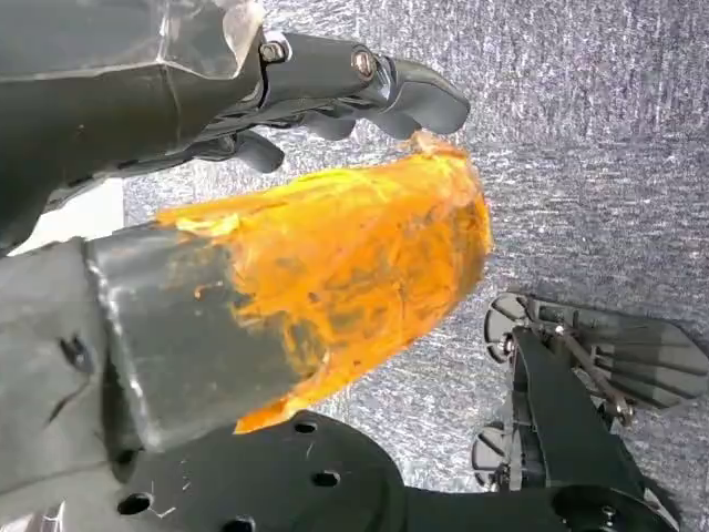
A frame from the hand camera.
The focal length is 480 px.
So is point <553, 105> further from the camera than 30 inches, would you say?
No
Out of point <543, 432> and point <562, 153>, which is closer in?
Point <543, 432>
Depth to point <541, 267>, please. (Unit: inches)
21.9 inches
Pick the nearer of point <620, 194> and point <428, 451>.
Point <620, 194>
Depth reading at point <531, 171>? (Unit: inches)
21.7 inches
